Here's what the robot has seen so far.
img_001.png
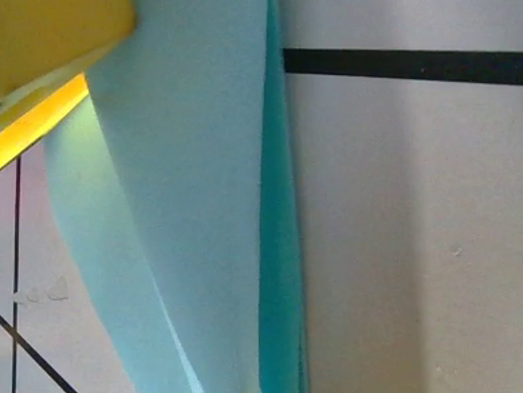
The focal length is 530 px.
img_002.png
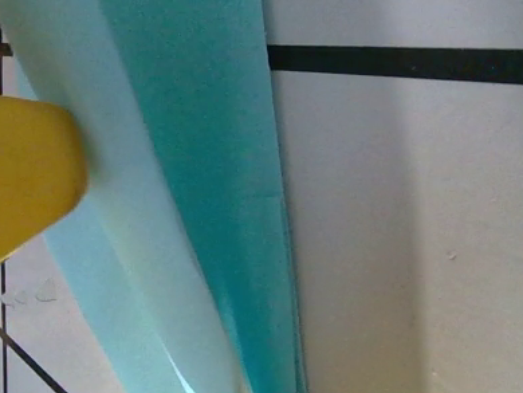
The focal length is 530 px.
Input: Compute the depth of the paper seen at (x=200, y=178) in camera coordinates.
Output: around 9.7 centimetres
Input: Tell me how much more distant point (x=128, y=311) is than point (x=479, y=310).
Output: around 5.6 centimetres
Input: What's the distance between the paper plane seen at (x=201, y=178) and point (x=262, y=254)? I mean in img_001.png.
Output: around 1.9 centimetres
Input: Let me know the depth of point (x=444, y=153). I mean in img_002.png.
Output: around 7.1 centimetres
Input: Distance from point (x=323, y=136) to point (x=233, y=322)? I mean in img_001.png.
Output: around 3.8 centimetres
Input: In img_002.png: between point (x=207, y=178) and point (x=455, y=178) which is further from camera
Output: point (x=207, y=178)
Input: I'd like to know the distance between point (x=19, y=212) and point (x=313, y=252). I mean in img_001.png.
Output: around 13.0 centimetres
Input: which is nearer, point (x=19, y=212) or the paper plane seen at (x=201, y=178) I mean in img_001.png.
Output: the paper plane seen at (x=201, y=178)
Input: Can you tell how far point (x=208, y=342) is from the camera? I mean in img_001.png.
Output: around 10.4 centimetres
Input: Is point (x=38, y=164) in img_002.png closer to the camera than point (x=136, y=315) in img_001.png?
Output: yep
